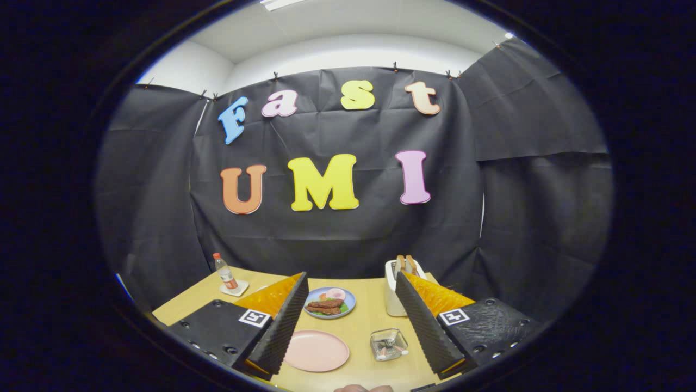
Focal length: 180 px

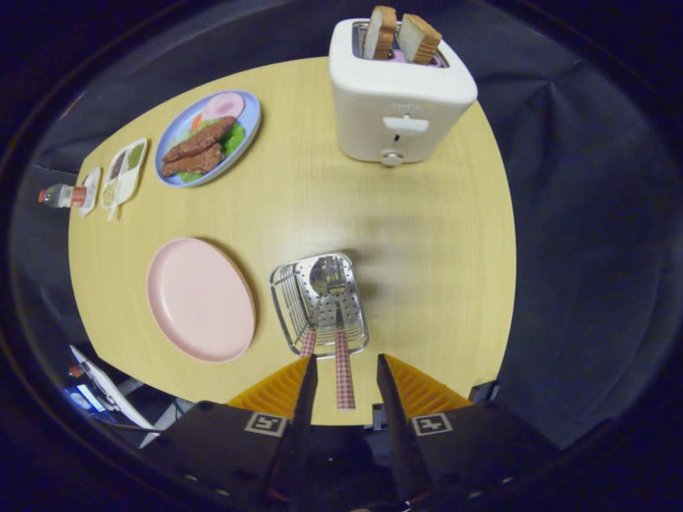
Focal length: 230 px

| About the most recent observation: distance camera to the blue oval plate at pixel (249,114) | 27 cm. |
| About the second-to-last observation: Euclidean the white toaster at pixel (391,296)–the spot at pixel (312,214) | 57 cm. |
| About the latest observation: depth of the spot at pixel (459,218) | 28 cm. |
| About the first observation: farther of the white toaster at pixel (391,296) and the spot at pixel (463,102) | The spot at pixel (463,102). |
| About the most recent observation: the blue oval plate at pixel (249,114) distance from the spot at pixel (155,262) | 30 cm. |
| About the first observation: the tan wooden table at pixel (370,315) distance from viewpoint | 46 cm. |
